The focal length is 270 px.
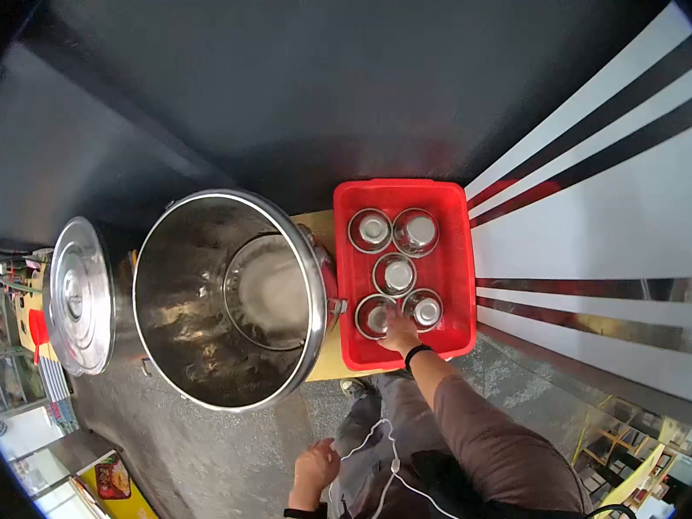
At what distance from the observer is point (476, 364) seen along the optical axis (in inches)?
49.24

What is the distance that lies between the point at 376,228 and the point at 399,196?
0.439 ft

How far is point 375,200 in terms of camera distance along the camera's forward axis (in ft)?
2.746

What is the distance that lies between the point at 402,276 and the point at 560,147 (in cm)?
60.3

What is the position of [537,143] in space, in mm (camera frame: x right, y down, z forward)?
(358, -218, 369)

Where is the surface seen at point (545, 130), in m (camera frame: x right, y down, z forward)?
(0.360, -0.234, 0.337)

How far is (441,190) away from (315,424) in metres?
1.332

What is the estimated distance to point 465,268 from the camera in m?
0.774

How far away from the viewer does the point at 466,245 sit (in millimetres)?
769

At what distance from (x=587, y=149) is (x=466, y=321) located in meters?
0.635

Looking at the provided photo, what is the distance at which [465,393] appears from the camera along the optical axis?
349 millimetres

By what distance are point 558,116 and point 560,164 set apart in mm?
86

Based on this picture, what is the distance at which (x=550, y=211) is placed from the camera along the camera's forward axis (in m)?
0.360

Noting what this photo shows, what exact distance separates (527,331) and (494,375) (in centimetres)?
101.0

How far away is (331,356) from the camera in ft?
3.213

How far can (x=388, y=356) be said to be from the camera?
2.624ft

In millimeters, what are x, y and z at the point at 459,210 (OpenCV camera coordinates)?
(360, -155, 779)

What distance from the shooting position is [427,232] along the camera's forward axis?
826 millimetres
